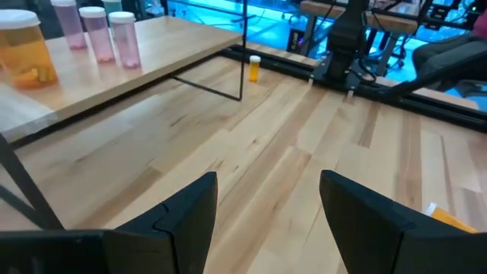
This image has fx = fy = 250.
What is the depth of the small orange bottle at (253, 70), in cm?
62.0
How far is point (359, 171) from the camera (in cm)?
41.2
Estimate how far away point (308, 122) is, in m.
0.52
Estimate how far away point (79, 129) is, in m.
0.44
